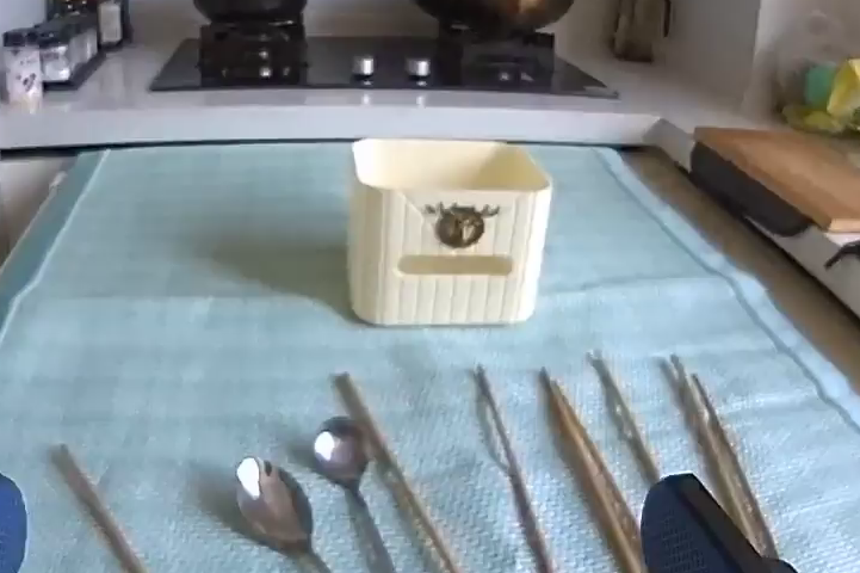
in the frame, does the light blue cloth at x=166, y=326 sit left or right of the cream utensil holder at x=444, y=219?
=> left
Would the cream utensil holder at x=444, y=219 be narrow enough for fingers opened to 10 centimetres?
=> nope
From where the camera sits, is the light blue cloth at x=166, y=326 farther or closer than the larger spoon at x=272, y=504?
=> farther
Taking the cream utensil holder at x=444, y=219 as the fixed target, in which direction, right or left, must the larger spoon at x=272, y=504 travel within the frame?
=> right
is the cream utensil holder at x=444, y=219 down or up from the light blue cloth at x=166, y=326 in the photo? one word answer
=> up
Considering only the vertical axis of the image, is the light blue cloth at x=166, y=326 down or up from the larger spoon at x=272, y=504?
=> up
